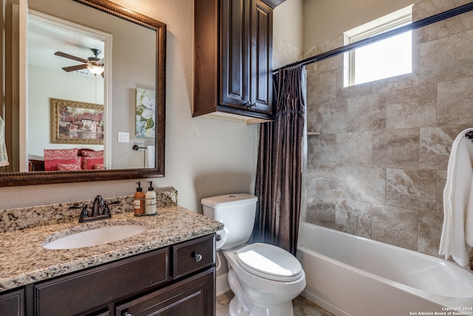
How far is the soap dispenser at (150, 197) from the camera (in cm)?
127.7
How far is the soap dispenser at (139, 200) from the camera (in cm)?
126.4
